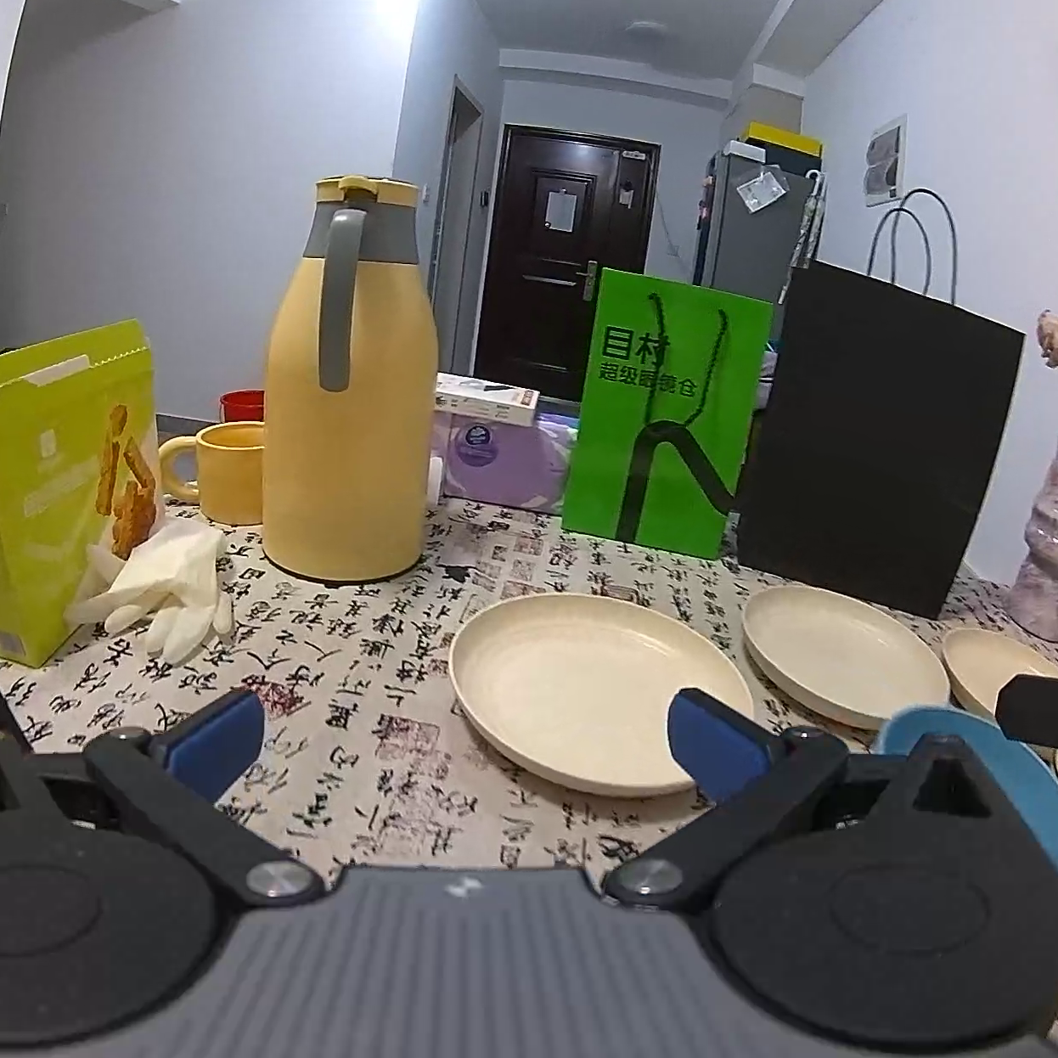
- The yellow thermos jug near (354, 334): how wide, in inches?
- 5.4 inches
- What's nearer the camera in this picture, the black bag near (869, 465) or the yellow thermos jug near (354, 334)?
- The yellow thermos jug
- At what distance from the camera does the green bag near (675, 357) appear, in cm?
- 59.3 centimeters
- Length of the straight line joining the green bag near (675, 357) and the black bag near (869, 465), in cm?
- 23.8 centimeters
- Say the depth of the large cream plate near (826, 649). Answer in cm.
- 50.7 centimeters
